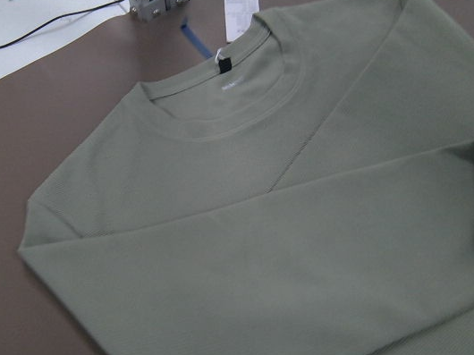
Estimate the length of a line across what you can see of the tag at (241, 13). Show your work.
Real size ~ 3.1 cm
Edge pixels: (225, 14), (252, 13)
Apparent size = sqrt((252 - 225)**2 + (14 - 13)**2) = 27 px
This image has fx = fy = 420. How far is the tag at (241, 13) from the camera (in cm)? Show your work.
Distance = focal length * real size / apparent size = 420 * 3.1 / 27 = 48.2 cm
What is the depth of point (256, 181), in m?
0.390
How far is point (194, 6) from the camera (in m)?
0.493
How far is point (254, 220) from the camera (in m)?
0.371
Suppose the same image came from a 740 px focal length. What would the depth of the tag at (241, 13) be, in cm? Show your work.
Distance = focal length * real size / apparent size = 740 * 3.1 / 27 = 85.0 cm
